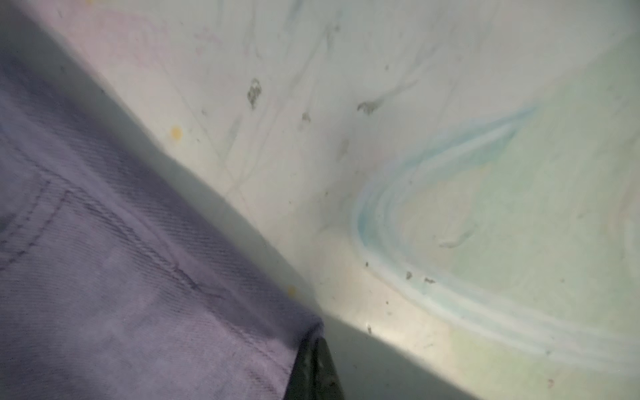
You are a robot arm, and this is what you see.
Would the surface at (x=344, y=45) be farther from the viewpoint than the surface at (x=417, y=376)? Return a boolean.
=> false
Find the distance between the surface at (x=317, y=338) and the camera. Reply in plain English.
=> Estimated at 3.8 inches.
distance the surface at (x=245, y=209) and the surface at (x=388, y=333)
Reply in plain English.
=> About 3.2 inches, straight-line.
